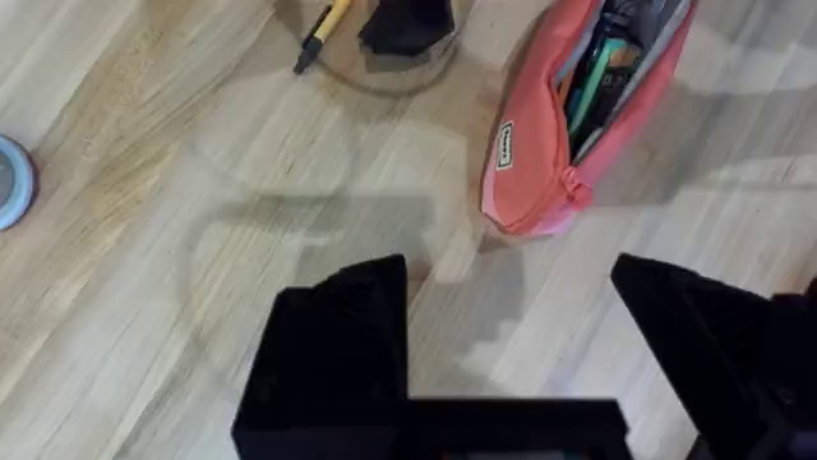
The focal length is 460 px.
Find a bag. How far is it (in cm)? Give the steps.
Pixel: (543, 174)
Edge pixels: (516, 80), (636, 131)
Size in pixels = √((636 − 516)² + (131 − 80)²) = 130 px
Real size ≈ 9.6 cm
Depth = focal length × real size ÷ size in pixels = 460 × 9.6 ÷ 130 = 34.0 cm
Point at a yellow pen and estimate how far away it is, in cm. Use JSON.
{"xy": [329, 18], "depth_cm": 38.9}
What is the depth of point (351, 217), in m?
0.392
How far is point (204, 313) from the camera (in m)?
0.375
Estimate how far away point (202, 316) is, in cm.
37.4
